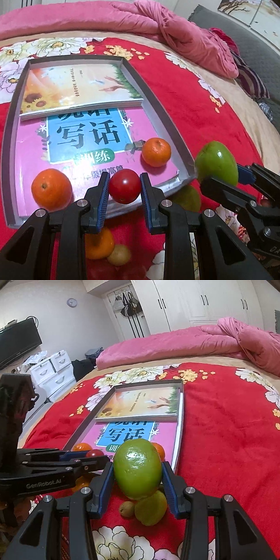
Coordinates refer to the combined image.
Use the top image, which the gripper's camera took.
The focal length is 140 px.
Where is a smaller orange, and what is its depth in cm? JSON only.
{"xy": [156, 152], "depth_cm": 16.4}
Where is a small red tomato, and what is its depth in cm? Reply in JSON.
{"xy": [124, 186], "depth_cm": 10.2}
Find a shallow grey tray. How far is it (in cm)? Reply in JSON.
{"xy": [6, 130], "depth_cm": 12.1}
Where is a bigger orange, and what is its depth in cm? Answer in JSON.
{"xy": [52, 189], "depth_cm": 9.8}
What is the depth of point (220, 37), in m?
0.94
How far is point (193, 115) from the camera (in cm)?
27.7
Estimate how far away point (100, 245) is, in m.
0.10
